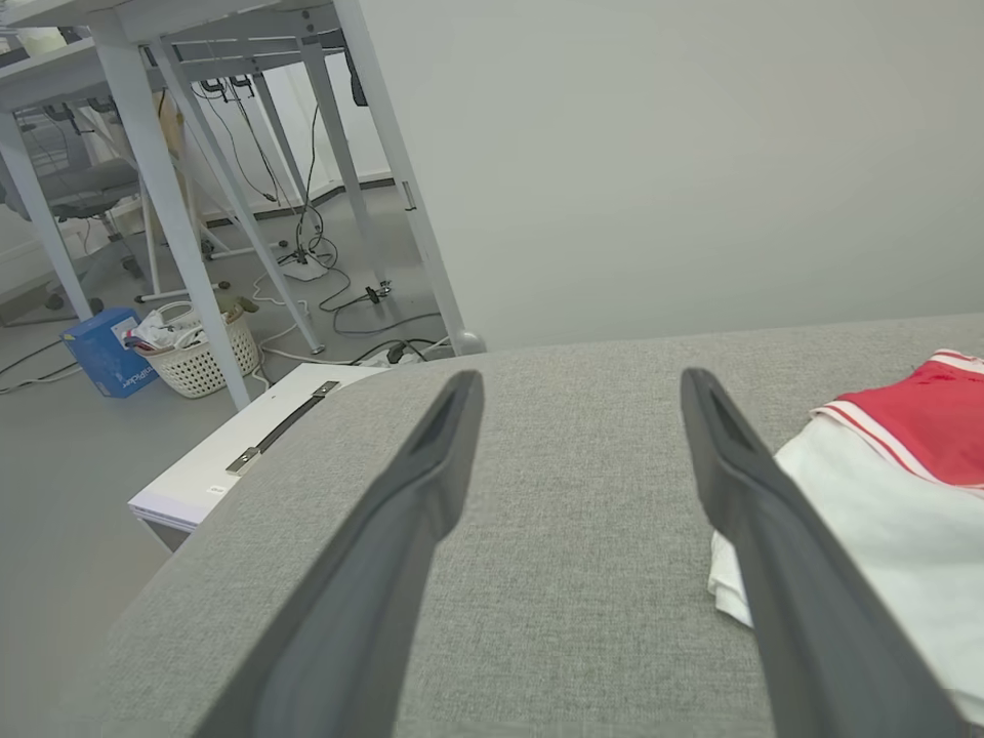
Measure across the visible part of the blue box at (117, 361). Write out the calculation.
True span ≈ 20.9 cm
Endpoints: (94, 317), (133, 392)
Apparent span = √((133 − 94)² + (392 − 317)²) = 85 px
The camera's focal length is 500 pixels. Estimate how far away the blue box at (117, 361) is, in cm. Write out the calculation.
Distance = focal length × true span ÷ apparent span = 500 × 20.9 ÷ 85 = 122.9 cm
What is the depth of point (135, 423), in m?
1.17
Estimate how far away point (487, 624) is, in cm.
20.8
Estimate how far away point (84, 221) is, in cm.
199.4
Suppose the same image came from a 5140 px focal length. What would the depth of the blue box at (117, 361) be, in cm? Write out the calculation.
Distance = focal length × true span ÷ apparent span = 5140 × 20.9 ÷ 85 = 1263.8 cm
